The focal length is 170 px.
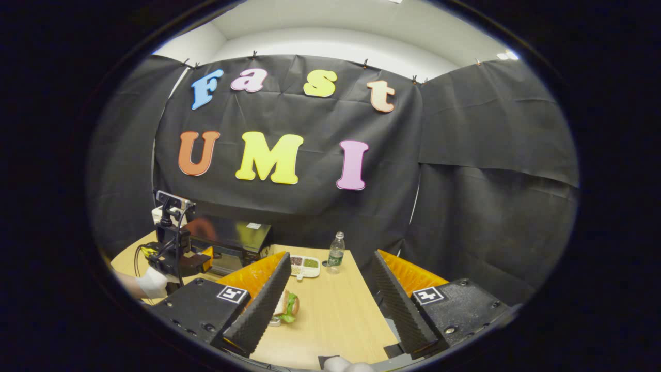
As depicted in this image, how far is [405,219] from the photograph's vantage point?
3.212 ft

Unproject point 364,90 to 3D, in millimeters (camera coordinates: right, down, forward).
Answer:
(210, -719, 871)

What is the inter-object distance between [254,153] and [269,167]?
127mm

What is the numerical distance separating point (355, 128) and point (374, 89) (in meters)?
0.376

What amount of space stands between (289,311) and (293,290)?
17.3 cm

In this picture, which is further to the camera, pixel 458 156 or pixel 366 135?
pixel 366 135

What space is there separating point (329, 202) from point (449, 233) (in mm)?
674

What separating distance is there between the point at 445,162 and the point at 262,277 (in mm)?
960

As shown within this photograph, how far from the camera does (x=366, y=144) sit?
0.882m

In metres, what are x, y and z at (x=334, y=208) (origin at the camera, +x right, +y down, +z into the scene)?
(0.016, 0.117, 0.899)

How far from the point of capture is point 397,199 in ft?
3.129

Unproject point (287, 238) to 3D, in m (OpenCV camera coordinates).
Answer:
(-0.246, 0.310, 0.870)

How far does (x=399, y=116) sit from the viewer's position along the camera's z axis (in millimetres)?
896

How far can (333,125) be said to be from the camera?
85.9 centimetres

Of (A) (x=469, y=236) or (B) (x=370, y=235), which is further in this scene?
(B) (x=370, y=235)

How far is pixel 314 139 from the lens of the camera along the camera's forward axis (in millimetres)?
856

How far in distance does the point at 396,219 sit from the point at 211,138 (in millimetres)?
1254

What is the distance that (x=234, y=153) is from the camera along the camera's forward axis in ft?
2.587

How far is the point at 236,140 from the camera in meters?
0.778

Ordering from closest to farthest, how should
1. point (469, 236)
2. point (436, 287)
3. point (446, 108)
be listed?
point (436, 287)
point (469, 236)
point (446, 108)

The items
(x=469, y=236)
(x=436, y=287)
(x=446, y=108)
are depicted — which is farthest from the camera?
(x=446, y=108)

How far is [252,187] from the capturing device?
826mm

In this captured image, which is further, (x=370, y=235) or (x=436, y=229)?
(x=370, y=235)
